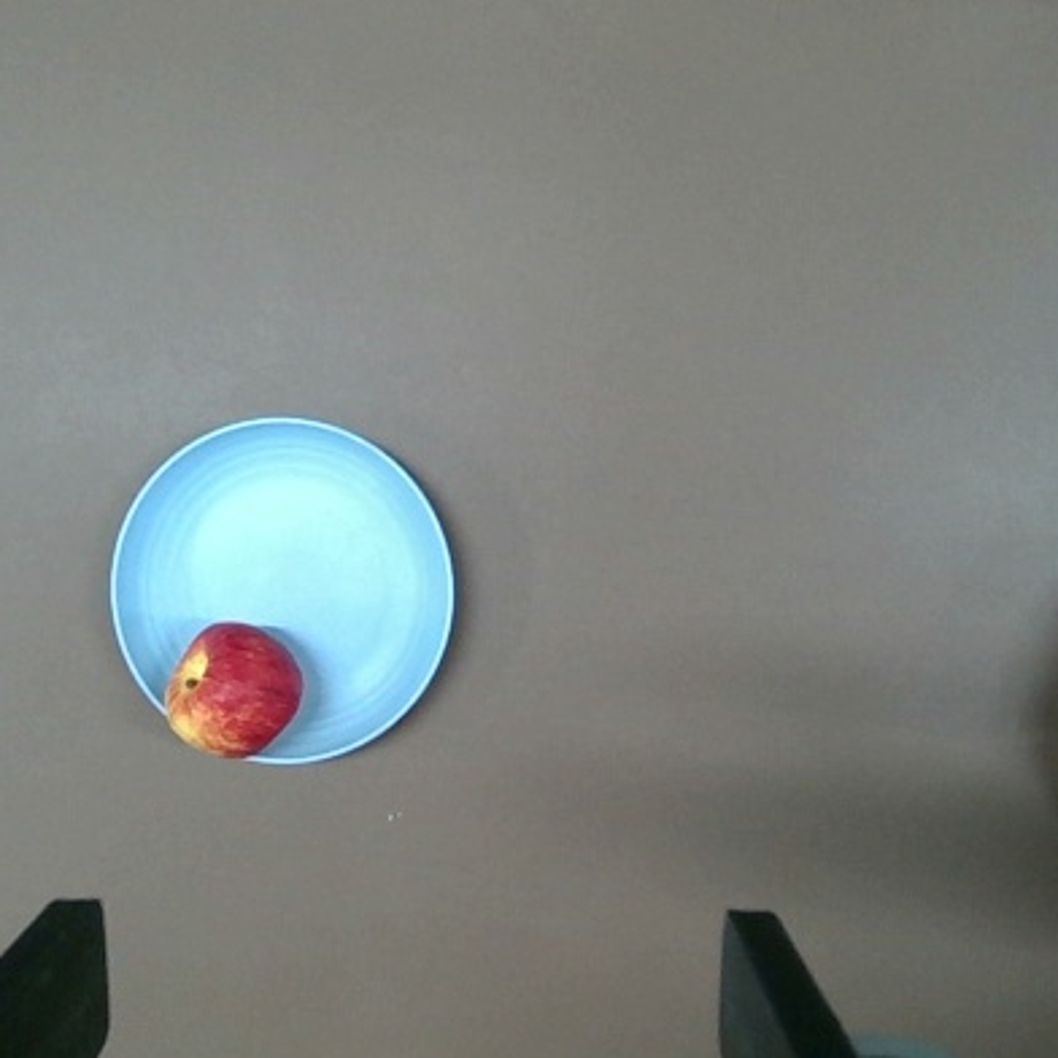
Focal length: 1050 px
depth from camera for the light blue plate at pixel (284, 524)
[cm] 61.5 cm
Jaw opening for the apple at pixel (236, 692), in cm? 6.6 cm
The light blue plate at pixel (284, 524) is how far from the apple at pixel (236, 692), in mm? 106 mm
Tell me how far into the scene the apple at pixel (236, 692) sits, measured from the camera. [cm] 56.7 cm
